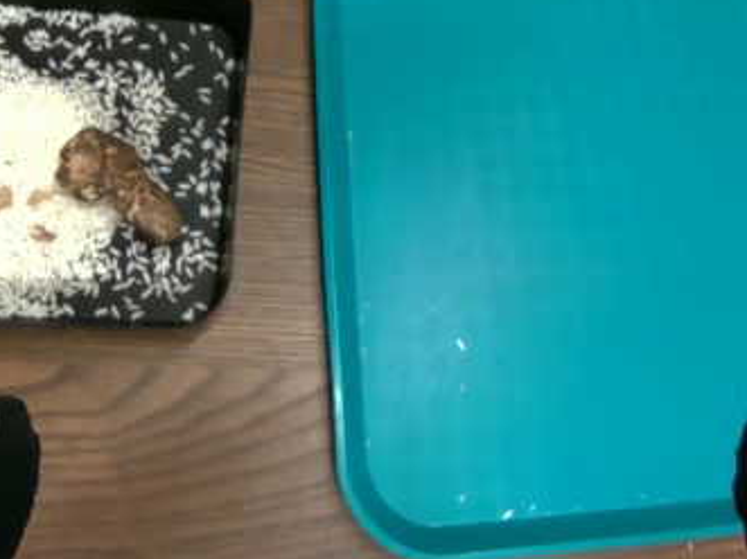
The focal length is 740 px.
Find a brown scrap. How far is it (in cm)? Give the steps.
Pixel: (100, 163)
Edge pixels: (64, 149), (179, 214)
Apparent span = sqrt((179 - 64)^2 + (214 - 149)^2) = 132 px
Actual span: about 6.3 cm
Depth = focal length * actual span / apparent span = 740 * 6.3 / 132 = 35.3 cm
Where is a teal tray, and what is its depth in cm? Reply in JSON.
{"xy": [601, 280], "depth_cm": 39.4}
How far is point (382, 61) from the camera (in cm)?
41.6
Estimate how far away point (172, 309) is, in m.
0.35
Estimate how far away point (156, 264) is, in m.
0.36
